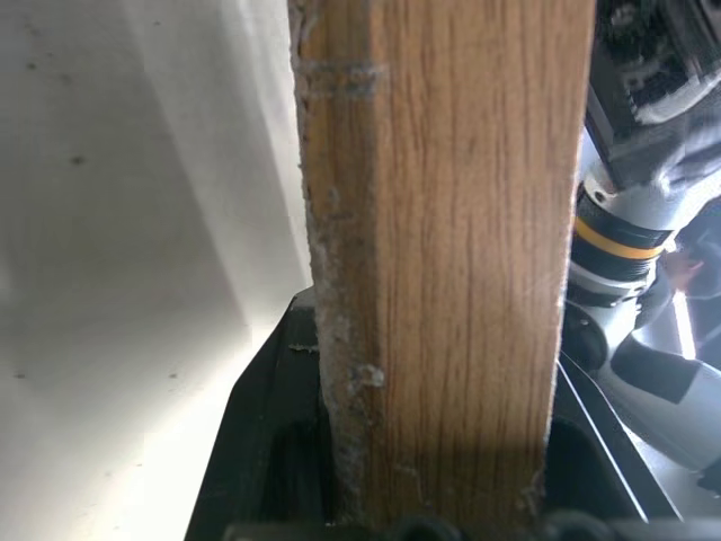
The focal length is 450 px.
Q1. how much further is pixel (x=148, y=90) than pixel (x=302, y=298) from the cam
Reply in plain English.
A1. Roughly 1.0 inches farther from the camera.

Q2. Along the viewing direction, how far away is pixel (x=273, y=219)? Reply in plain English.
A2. Approximately 6.8 inches.

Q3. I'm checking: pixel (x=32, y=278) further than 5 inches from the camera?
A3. no

